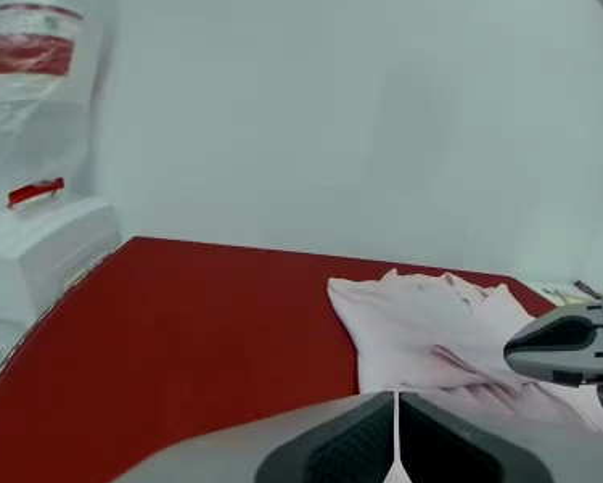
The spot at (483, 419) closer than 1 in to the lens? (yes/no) No
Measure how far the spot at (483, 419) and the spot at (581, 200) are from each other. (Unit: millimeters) Roughly 1238 mm
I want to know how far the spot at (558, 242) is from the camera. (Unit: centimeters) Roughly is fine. Roughly 64 cm
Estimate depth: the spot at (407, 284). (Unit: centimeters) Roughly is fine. Roughly 49 cm
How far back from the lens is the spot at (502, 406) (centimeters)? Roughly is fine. Roughly 17 cm
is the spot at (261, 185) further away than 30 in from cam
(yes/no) No
